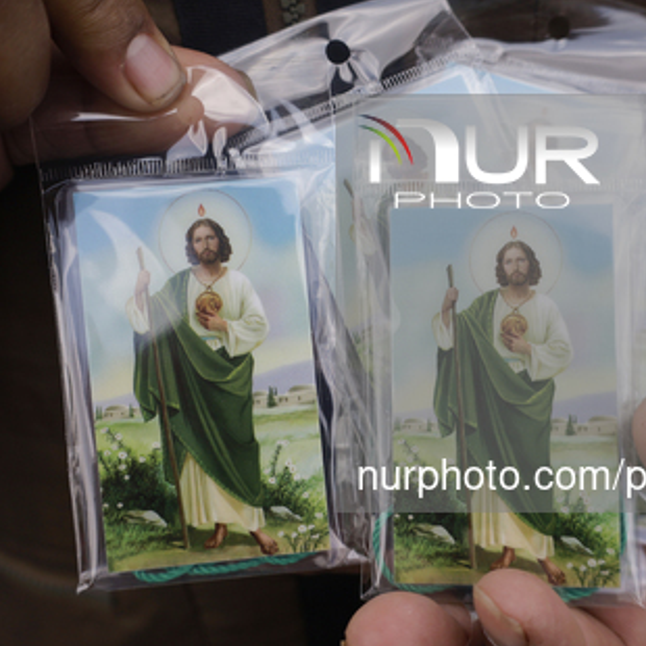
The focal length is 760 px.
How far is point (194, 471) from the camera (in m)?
0.163
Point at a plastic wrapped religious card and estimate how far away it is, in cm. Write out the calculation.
Pixel: (501, 334)
Opposite edges: (501, 96), (505, 567)
Size in the image = √((505 - 501)² + (567 - 96)²) = 471 px
Actual size ≈ 10.2 cm
Depth = focal length × actual size / size in the image = 760 × 10.2 / 471 = 16.5 cm
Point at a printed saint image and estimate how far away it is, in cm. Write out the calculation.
Pixel: (203, 376)
Opposite edges: (182, 188), (219, 559)
Size in the image = √((219 - 182)² + (559 - 188)²) = 373 px
Actual size ≈ 8.0 cm
Depth = focal length × actual size / size in the image = 760 × 8.0 / 373 = 16.3 cm
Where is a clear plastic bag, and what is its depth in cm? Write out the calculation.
Pixel: (159, 336)
Opposite edges: (167, 582), (276, 36)
Size in the image = √((276 - 167)² + (582 - 36)²) = 557 px
Actual size ≈ 12.0 cm
Depth = focal length × actual size / size in the image = 760 × 12.0 / 557 = 16.4 cm
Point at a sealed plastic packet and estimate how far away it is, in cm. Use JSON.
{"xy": [413, 413], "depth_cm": 16.3}
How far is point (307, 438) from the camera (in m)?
0.163
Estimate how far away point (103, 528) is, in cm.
16.5
